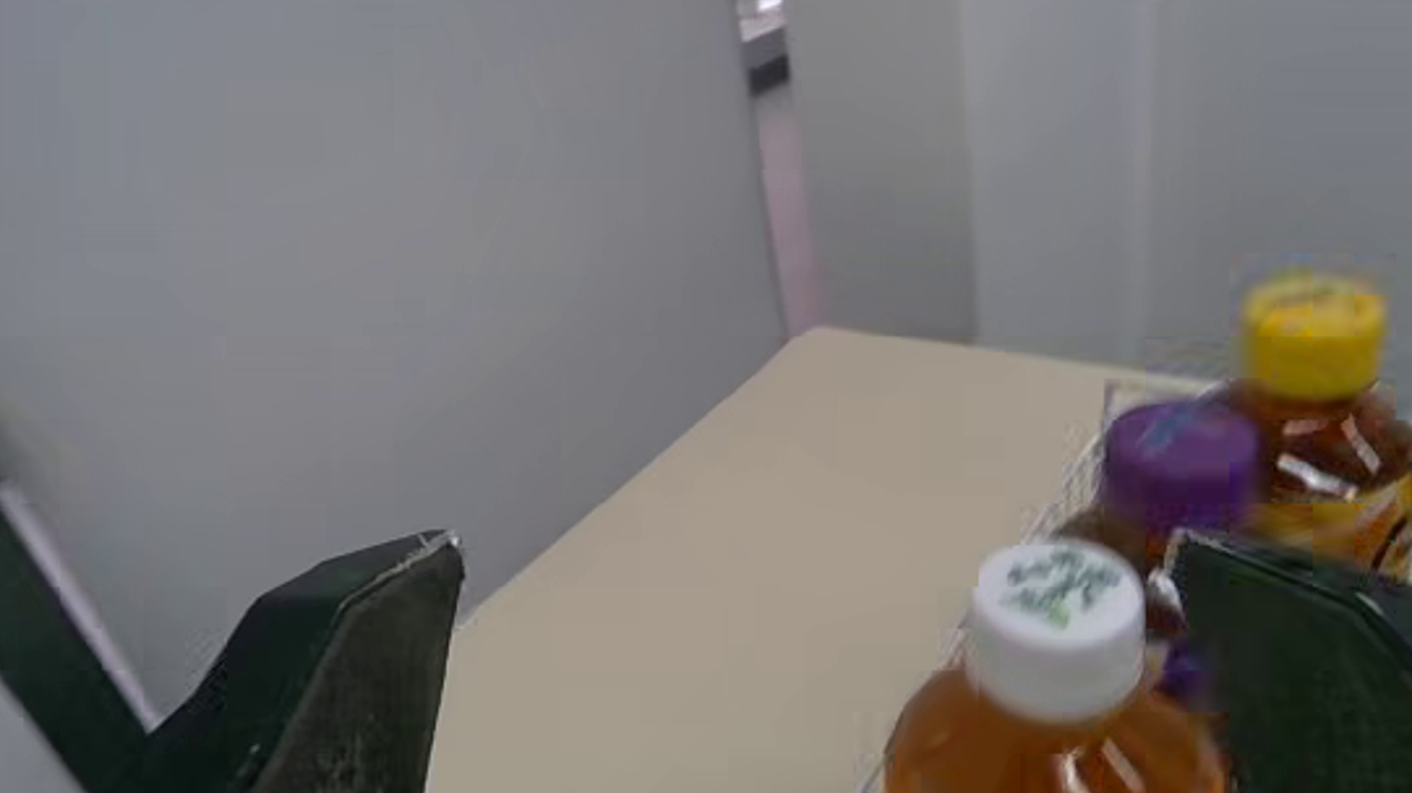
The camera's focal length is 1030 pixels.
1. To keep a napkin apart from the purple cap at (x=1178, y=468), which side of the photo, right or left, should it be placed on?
left
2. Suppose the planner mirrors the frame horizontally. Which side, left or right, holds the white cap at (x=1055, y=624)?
left
